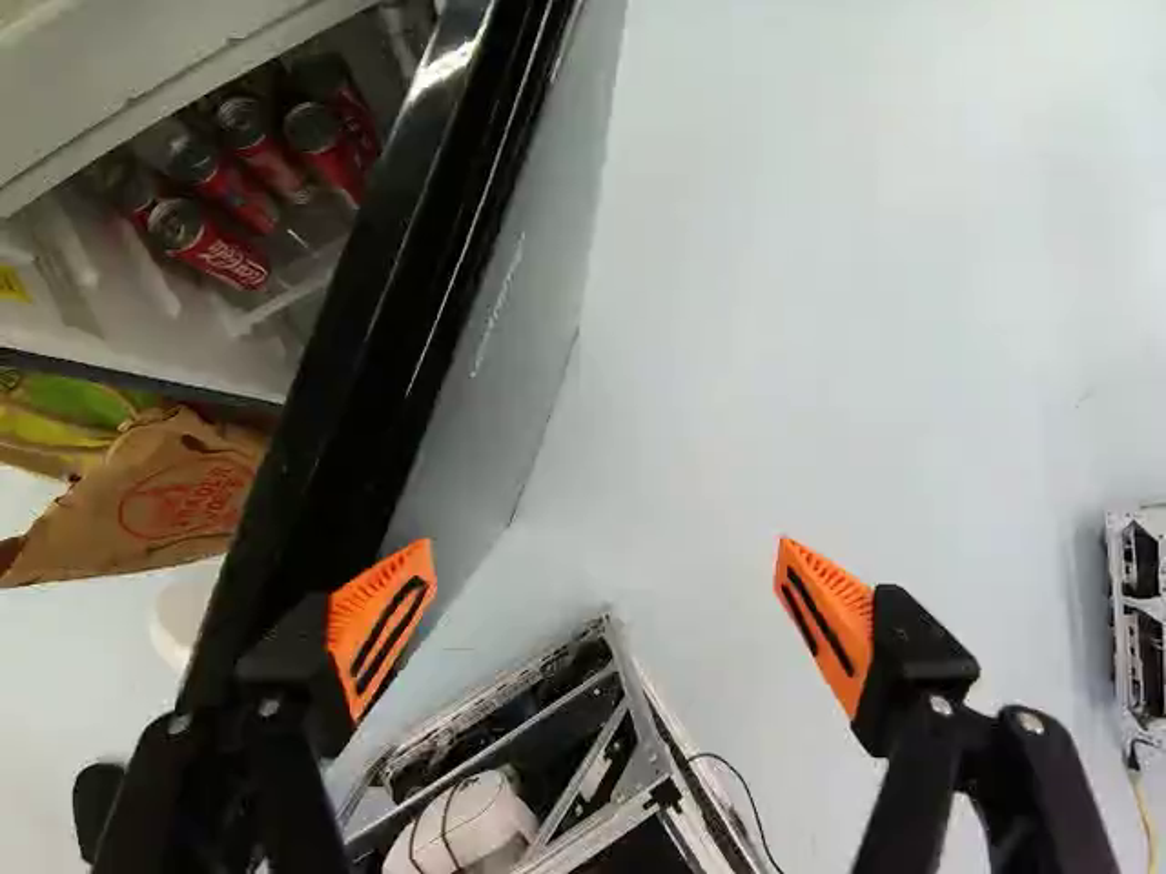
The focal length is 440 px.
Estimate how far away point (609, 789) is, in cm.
44.7
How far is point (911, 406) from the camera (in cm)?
102.3
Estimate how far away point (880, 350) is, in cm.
101.8
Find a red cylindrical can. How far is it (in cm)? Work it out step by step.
Position in the image: (314, 132)
Endpoints: (312, 169), (344, 140)
Span in the image = √((344 − 312)² + (169 − 140)²) = 43 px
Actual span ≈ 4.4 cm
Depth = focal length × actual span ÷ span in the image = 440 × 4.4 ÷ 43 = 45.0 cm
